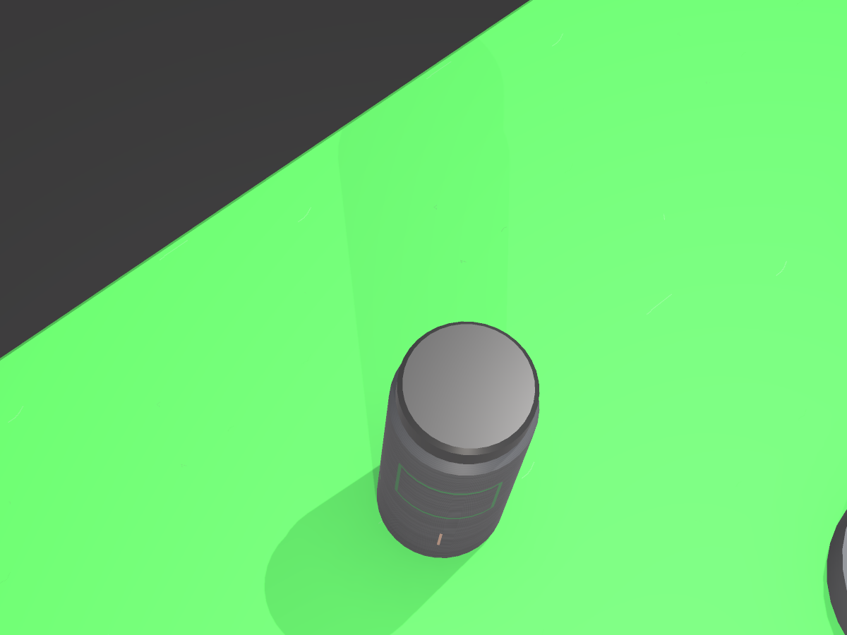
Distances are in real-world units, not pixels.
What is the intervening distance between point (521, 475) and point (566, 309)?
0.297ft

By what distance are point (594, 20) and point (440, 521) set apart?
1.058 ft

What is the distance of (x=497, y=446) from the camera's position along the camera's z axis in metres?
0.594

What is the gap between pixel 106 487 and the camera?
0.732 m

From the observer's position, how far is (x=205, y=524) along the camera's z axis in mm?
728

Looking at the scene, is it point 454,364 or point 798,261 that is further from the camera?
point 798,261

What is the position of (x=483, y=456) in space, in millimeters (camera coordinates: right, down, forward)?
(23, 53, 596)

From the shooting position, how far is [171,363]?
2.487 feet

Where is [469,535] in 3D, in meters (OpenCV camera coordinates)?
(0.020, 0.097, 0.694)

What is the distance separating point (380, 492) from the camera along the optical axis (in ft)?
2.324

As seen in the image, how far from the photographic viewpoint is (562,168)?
81.5cm

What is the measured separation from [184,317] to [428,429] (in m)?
0.216

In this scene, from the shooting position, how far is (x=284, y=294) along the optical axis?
0.777m

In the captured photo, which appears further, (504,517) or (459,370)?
(504,517)

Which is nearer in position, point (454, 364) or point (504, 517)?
point (454, 364)

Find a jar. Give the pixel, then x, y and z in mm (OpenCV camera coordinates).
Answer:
(455,437), at (12, 46, 593)

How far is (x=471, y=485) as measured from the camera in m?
0.620

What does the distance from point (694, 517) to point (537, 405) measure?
0.177 m
